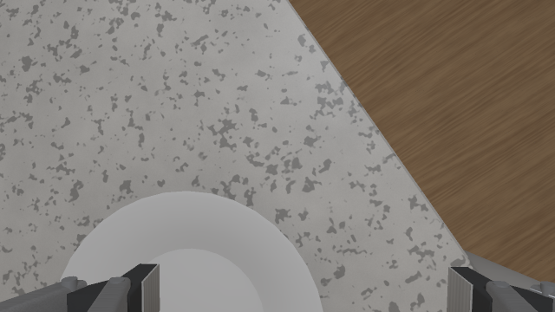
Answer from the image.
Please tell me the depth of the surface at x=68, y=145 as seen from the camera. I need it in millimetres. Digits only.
290
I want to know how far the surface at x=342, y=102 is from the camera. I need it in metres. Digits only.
0.271
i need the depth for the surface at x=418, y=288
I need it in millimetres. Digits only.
254
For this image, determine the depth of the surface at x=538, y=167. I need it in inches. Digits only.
35.2
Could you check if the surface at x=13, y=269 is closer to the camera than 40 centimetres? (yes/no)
yes
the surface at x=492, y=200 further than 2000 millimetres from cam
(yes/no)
no
